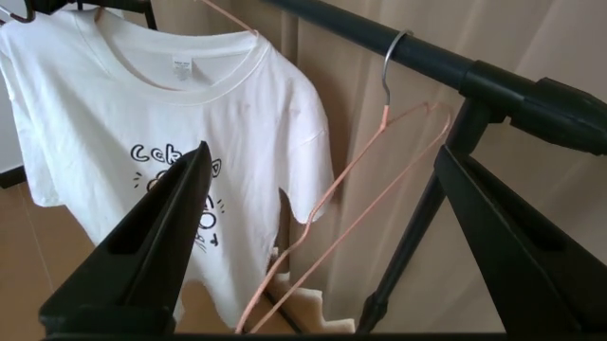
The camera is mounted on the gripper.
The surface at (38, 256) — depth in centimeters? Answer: About 124 cm.
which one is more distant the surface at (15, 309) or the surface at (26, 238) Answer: Looks like the surface at (26, 238).
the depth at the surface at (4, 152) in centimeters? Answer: Looks like 141 cm.
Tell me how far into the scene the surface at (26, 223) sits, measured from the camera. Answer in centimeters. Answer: Somewhere near 134 cm.
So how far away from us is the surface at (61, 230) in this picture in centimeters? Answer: Looks like 133 cm.
